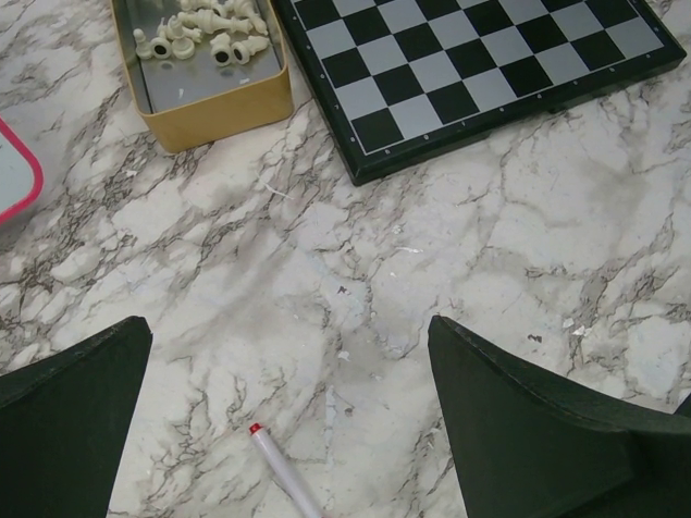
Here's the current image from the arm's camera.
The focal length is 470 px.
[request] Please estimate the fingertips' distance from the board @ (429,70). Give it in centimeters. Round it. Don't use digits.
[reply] Thirty centimetres.
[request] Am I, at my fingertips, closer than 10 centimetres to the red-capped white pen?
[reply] No.
